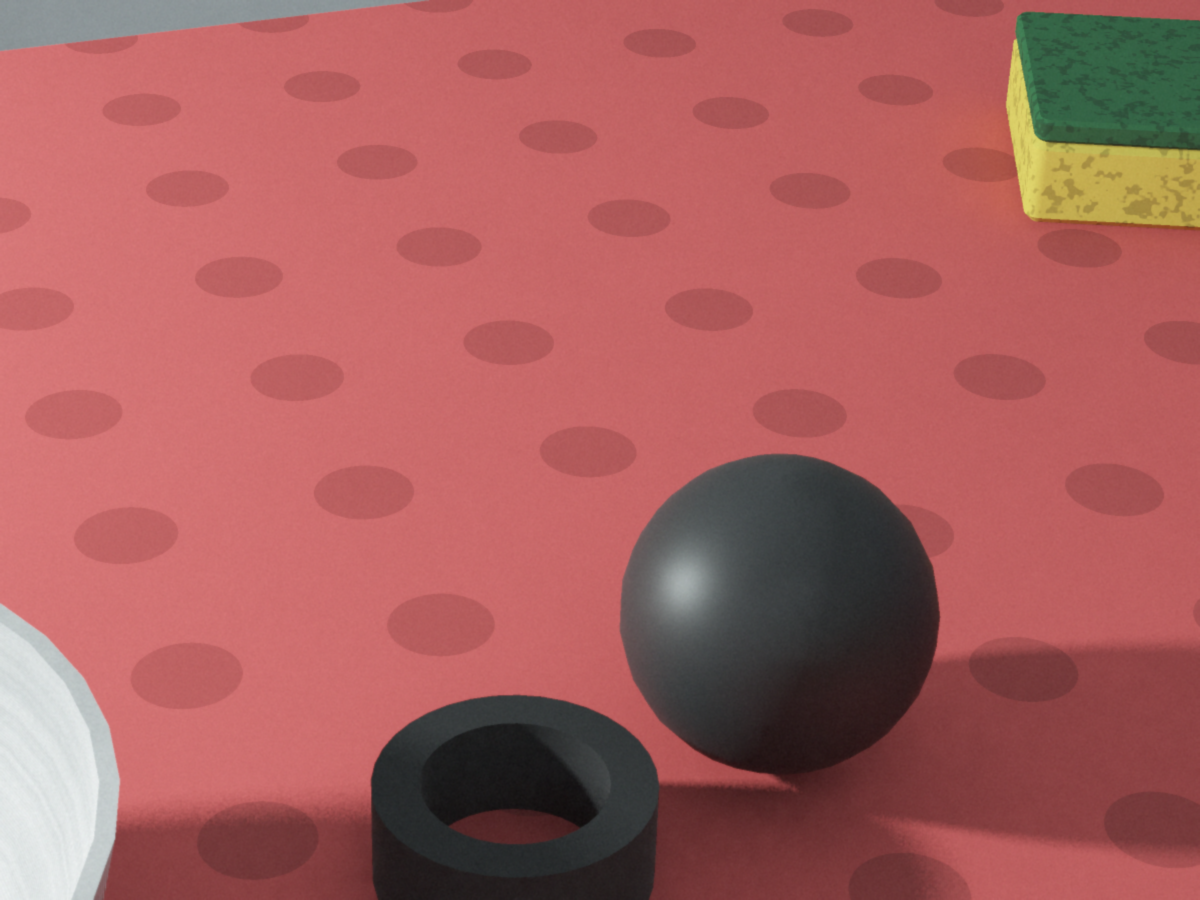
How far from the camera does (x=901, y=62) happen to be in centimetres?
75.3

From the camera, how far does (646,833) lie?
0.44 m

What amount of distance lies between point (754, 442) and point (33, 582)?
0.16 metres

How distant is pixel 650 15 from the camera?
2.550ft

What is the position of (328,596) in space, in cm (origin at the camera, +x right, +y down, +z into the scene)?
(-5.3, 2.9, 52.0)

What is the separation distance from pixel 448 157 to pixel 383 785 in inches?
11.14

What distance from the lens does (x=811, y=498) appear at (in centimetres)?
45.2

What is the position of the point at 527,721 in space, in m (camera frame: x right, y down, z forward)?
(-0.013, 0.047, 0.457)

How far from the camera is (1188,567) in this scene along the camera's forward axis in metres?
0.54

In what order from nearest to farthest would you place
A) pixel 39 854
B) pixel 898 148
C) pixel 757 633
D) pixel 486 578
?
pixel 39 854
pixel 757 633
pixel 486 578
pixel 898 148

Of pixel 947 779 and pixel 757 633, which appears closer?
pixel 757 633

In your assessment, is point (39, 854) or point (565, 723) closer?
point (39, 854)

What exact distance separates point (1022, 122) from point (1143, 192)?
41 mm

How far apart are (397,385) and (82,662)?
0.389 feet

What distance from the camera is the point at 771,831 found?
1.521 ft

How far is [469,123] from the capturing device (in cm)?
71.0

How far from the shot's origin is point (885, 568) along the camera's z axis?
449 millimetres
